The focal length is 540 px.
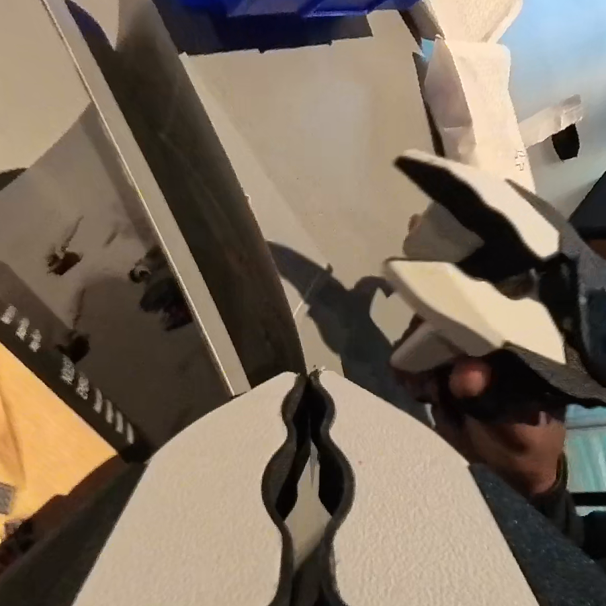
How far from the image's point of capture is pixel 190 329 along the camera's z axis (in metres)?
0.241

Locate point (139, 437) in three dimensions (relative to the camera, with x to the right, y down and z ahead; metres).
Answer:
(-0.039, 0.032, 0.125)

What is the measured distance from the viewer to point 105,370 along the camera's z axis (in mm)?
209

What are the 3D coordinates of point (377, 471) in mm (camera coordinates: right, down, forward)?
(13, 29, 89)

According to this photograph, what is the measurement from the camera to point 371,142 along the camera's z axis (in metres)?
0.410

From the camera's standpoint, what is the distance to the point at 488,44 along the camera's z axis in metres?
0.521

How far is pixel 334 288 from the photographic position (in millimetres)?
336

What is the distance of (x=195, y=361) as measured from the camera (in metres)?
0.239

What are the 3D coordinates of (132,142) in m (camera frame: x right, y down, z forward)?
(-0.038, -0.033, 0.131)

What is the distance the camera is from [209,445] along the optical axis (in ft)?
0.316

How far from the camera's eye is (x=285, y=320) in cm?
13.9

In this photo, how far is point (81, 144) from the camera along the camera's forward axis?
23.1 centimetres
